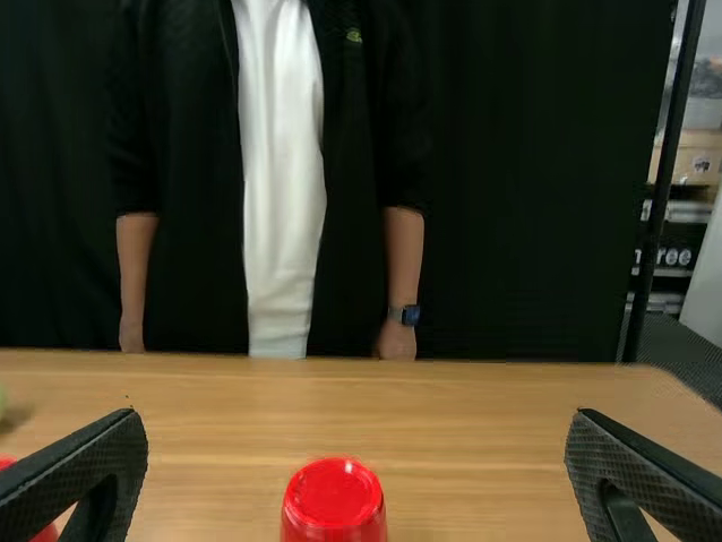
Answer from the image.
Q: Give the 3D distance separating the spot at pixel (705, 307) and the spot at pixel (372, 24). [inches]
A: 78.8 inches
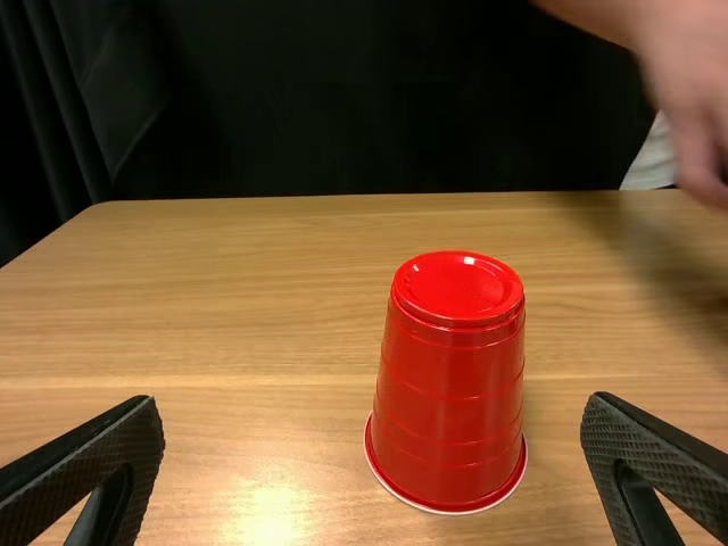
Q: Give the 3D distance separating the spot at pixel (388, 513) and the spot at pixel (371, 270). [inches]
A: 9.7 inches
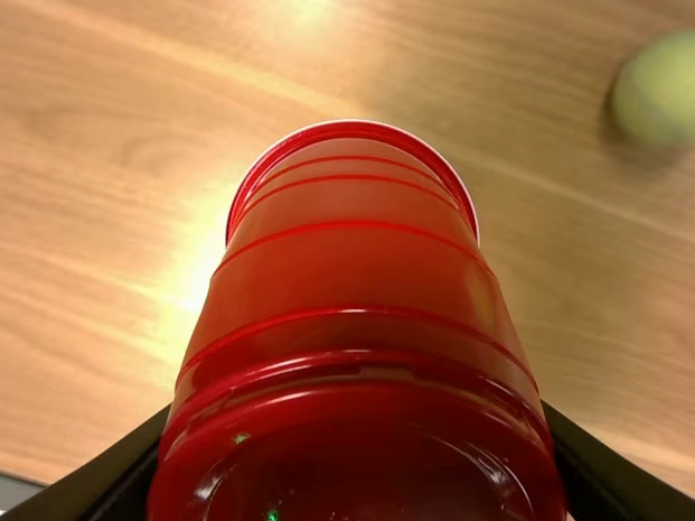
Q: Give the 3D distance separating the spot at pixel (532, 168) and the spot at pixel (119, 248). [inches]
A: 11.3 inches
